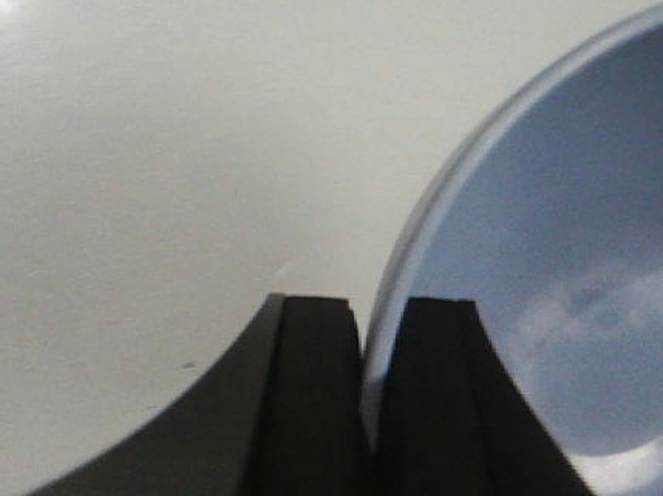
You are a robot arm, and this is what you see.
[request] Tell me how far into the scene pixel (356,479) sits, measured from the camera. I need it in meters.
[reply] 0.081 m
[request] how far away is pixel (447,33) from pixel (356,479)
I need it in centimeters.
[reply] 29.9 cm
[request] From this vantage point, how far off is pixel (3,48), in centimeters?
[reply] 32.1 cm
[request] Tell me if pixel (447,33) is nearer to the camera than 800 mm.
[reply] yep
